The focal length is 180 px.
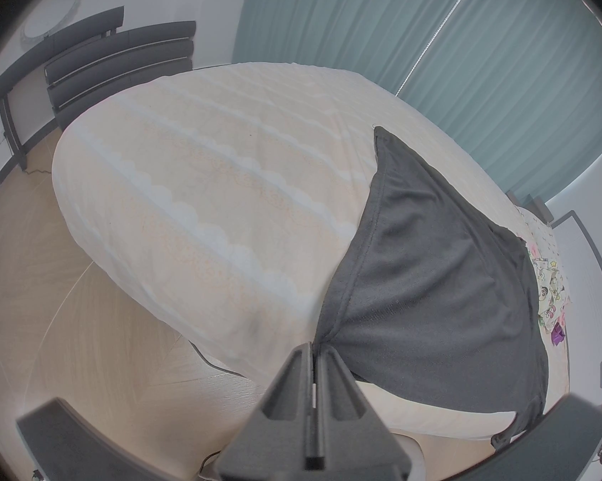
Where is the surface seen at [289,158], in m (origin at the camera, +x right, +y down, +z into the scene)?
(-0.013, -0.088, 0.190)

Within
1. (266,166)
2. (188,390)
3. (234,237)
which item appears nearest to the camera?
(234,237)

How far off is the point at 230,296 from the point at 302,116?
10.84 inches

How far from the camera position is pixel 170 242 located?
0.115 metres

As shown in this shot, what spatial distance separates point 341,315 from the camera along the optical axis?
108 millimetres

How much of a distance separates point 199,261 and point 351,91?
2.222ft

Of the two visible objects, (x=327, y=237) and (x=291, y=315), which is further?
(x=327, y=237)

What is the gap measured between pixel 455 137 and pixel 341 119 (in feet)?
5.091

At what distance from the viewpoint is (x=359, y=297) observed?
0.119 m

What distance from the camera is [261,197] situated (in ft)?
0.494

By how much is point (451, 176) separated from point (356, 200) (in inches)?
15.76

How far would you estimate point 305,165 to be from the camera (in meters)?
0.191

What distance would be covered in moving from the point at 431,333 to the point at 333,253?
0.108m

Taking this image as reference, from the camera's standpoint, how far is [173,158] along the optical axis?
14.6 centimetres

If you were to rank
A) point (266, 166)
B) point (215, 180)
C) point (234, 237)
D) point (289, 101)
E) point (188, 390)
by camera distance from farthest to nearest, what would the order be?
point (188, 390) > point (289, 101) > point (266, 166) > point (215, 180) > point (234, 237)

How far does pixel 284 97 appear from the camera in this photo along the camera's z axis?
0.977 feet

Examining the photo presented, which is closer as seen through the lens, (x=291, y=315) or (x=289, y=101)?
(x=291, y=315)

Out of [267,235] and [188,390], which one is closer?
[267,235]

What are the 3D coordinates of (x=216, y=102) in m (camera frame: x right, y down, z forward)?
(-0.124, -0.202, 0.223)

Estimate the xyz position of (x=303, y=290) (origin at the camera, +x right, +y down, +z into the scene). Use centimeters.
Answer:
(0.1, 3.4, 12.3)

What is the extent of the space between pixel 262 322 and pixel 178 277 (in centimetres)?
6.4

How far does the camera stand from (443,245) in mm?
181

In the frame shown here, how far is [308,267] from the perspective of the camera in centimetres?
13.2
